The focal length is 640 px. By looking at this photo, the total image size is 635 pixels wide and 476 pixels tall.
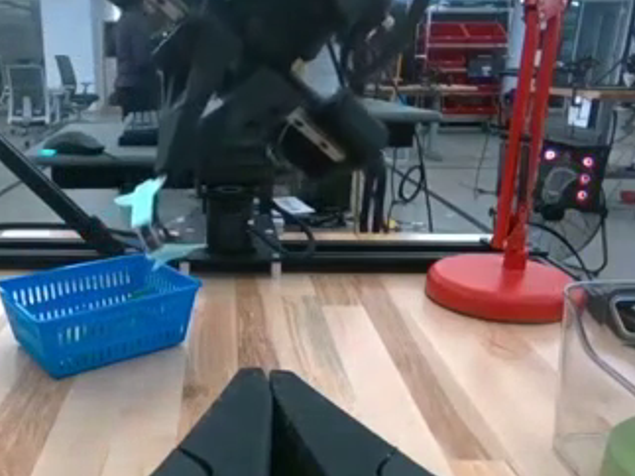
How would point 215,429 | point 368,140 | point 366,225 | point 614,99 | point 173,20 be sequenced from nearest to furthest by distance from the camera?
1. point 215,429
2. point 173,20
3. point 368,140
4. point 366,225
5. point 614,99

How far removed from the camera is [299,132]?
38.3cm

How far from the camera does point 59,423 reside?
0.415 metres

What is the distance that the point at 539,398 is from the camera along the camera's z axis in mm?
506

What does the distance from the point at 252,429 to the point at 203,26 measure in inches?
10.96

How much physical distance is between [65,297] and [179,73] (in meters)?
0.301

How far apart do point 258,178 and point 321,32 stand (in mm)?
401

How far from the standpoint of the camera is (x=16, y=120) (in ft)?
13.179

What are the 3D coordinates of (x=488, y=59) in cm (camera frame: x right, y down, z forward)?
(107.7, -114.3, 447.6)

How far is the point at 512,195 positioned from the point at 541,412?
0.855 ft

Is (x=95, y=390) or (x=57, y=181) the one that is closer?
(x=95, y=390)

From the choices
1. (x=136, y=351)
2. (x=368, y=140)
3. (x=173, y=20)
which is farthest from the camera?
(x=136, y=351)

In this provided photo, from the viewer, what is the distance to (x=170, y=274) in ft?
1.908

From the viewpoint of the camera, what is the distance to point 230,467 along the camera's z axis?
68 millimetres

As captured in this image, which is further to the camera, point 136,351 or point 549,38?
point 549,38

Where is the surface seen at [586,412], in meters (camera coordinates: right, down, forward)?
(0.159, 0.105, 0.407)

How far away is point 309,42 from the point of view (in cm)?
34.1

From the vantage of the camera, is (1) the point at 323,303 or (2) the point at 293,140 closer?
(2) the point at 293,140

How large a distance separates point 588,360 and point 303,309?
0.303 meters

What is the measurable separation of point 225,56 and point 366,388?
0.286 meters

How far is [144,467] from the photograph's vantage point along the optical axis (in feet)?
1.242

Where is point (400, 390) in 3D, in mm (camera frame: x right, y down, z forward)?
(62, 118, 503)

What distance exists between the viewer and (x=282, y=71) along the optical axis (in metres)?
0.351
